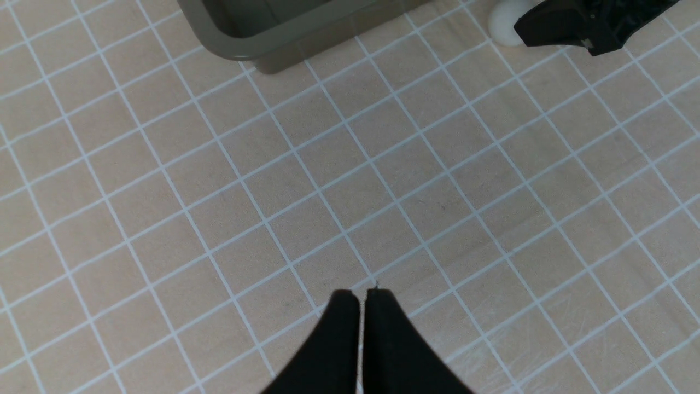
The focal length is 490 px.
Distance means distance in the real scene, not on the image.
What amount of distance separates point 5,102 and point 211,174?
18.1 cm

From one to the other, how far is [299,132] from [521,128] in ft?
0.597

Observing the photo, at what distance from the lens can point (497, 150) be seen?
15.81 inches

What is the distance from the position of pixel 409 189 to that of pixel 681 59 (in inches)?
10.41

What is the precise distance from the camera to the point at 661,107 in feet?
1.358

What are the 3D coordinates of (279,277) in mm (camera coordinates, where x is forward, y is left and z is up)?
(373, 55, -56)

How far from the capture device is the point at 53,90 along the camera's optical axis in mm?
405

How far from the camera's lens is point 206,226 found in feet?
1.250

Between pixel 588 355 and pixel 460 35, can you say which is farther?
pixel 460 35

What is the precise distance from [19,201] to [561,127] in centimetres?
43.3

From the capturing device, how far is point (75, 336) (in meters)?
0.359

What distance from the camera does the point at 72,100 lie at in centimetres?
40.3

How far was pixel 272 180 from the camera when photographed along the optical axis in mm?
391

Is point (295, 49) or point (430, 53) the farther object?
point (430, 53)

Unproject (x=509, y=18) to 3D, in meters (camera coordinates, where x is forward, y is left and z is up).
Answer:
(0.394, -0.125, 0.147)

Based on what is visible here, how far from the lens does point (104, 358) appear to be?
35.6 centimetres

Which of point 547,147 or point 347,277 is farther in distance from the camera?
point 547,147

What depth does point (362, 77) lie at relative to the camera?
41.4 cm

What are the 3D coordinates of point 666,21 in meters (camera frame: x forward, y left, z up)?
(0.435, -0.276, 0.160)

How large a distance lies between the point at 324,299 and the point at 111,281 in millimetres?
159

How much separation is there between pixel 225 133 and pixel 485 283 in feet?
0.775
